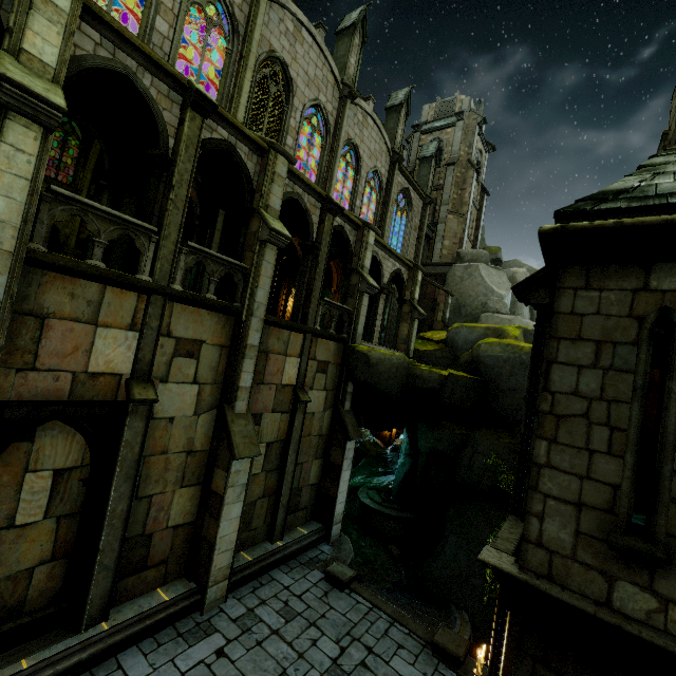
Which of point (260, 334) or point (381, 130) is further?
point (381, 130)

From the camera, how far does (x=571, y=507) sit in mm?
3889

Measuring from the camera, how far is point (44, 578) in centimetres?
736

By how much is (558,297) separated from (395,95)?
25549 mm

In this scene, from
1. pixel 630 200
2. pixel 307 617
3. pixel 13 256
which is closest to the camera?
pixel 630 200

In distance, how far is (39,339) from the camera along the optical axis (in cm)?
688

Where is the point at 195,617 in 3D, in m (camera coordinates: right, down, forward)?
(-3.95, 7.77, 9.41)

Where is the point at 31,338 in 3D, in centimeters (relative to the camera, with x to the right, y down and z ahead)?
(-615, 1, 677)

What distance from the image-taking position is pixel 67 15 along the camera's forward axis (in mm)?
6520

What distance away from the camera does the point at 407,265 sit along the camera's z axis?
20.3 m

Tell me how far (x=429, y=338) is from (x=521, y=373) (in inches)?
302

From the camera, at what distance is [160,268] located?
28.2 feet

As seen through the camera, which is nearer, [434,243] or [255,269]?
[255,269]

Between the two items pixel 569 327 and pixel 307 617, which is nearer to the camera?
pixel 569 327

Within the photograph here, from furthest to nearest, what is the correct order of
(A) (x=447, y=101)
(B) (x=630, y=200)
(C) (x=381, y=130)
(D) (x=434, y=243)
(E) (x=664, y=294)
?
(A) (x=447, y=101) → (D) (x=434, y=243) → (C) (x=381, y=130) → (B) (x=630, y=200) → (E) (x=664, y=294)

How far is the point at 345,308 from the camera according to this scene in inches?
596

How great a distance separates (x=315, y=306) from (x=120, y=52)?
8877 millimetres

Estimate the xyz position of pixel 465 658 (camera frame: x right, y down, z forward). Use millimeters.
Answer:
(3468, 8736, 9211)

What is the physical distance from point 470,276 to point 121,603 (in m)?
26.7

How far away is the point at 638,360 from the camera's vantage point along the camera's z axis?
3752 mm

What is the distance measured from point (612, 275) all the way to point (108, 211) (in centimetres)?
923

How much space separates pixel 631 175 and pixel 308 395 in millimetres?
11576

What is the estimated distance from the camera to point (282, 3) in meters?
14.5
